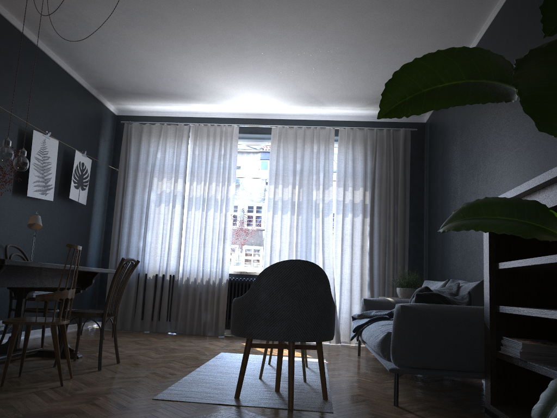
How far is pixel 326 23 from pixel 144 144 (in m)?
3.26

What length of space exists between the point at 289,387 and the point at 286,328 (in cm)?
32

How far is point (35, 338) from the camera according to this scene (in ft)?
16.4

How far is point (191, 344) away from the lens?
5.19 meters

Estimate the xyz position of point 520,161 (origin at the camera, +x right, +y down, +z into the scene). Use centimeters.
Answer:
(168, -38, 335)

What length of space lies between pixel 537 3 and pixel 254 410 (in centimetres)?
311

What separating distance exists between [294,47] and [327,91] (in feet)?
3.66

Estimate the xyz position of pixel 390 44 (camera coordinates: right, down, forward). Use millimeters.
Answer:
(1072, -1644, 4603)

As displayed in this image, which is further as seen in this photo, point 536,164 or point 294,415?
point 536,164

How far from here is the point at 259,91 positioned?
5866mm

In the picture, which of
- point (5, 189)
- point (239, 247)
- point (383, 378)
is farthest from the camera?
point (239, 247)

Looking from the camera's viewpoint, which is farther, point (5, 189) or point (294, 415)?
point (5, 189)

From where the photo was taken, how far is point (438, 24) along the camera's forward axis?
4.22 metres

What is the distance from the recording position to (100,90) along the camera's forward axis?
6114 millimetres

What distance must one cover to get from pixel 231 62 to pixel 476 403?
3.93m

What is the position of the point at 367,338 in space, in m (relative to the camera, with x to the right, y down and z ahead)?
(0.69, 0.94, 3.70)

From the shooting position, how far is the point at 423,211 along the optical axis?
6.31 m

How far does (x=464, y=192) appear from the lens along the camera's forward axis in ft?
15.2

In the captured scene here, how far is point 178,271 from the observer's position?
623 centimetres

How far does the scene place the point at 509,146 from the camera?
140 inches

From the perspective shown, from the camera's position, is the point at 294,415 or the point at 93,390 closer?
the point at 294,415

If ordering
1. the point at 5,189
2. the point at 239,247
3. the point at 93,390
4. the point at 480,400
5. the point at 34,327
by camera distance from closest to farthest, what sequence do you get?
the point at 93,390 → the point at 480,400 → the point at 5,189 → the point at 34,327 → the point at 239,247

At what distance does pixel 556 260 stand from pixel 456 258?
2869 millimetres
